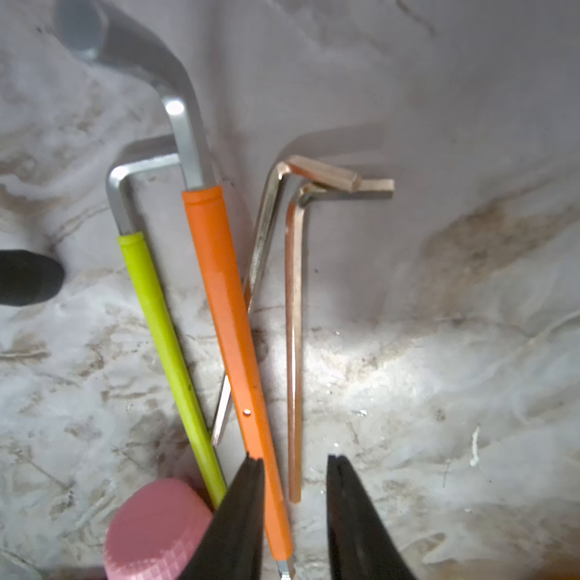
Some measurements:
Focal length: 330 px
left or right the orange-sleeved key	Left.
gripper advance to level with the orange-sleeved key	0.03 m.
